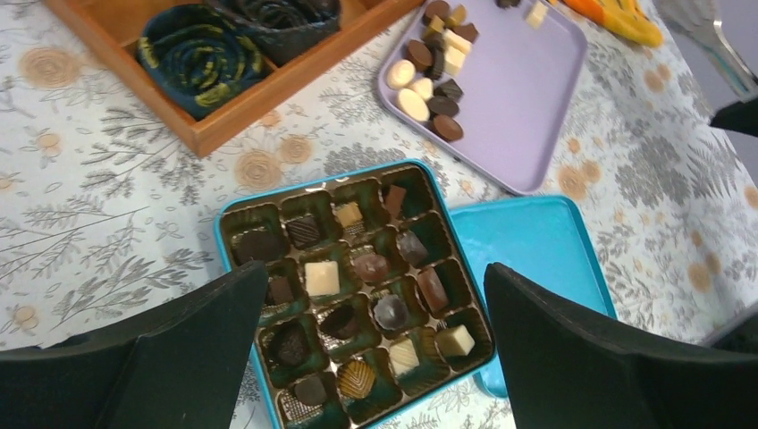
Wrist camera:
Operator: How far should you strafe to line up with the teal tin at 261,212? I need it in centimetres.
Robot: 8.8 cm left
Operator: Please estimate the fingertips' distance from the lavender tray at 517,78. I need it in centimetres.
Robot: 42.6 cm
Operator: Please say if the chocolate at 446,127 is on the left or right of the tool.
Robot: right
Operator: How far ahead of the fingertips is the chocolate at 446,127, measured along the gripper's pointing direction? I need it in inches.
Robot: 9.8 in
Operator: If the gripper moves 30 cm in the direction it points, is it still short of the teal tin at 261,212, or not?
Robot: no
